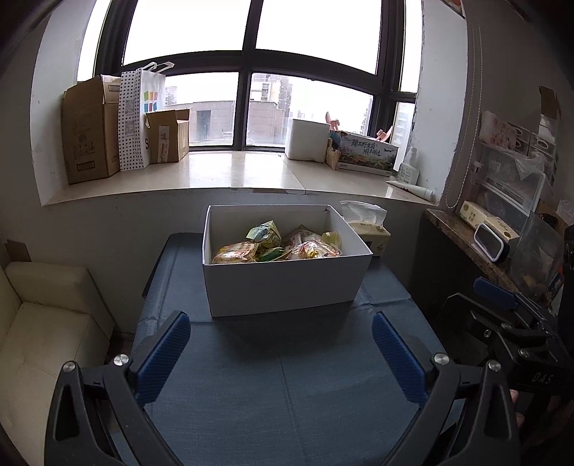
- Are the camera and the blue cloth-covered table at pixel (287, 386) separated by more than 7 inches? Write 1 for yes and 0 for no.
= 1
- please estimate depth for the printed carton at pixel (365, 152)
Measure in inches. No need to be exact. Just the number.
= 33
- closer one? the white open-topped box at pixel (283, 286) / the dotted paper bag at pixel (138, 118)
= white open-topped box
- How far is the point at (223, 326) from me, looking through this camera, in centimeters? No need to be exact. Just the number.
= 35
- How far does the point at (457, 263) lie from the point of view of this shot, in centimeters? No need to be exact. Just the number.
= 93
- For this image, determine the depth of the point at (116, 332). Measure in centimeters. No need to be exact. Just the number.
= 77
